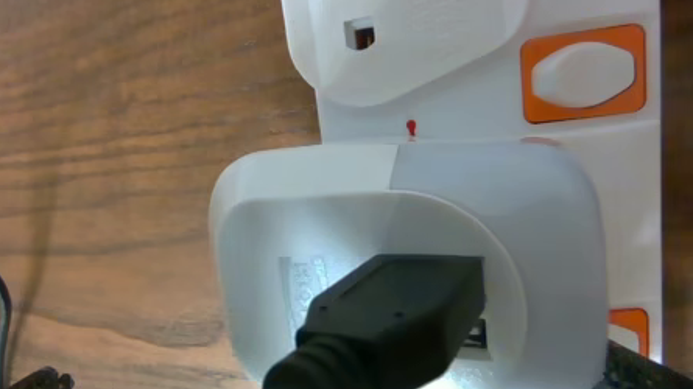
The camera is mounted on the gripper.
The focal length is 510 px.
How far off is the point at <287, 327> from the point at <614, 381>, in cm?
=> 5.4
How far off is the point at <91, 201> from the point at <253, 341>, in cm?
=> 11.6
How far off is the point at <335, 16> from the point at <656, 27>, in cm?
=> 5.8
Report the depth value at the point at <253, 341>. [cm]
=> 9.5
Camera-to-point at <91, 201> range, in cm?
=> 17.8
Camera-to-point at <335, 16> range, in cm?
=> 10.4
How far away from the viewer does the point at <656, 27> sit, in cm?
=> 9.4
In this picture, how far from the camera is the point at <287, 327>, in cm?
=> 8.9
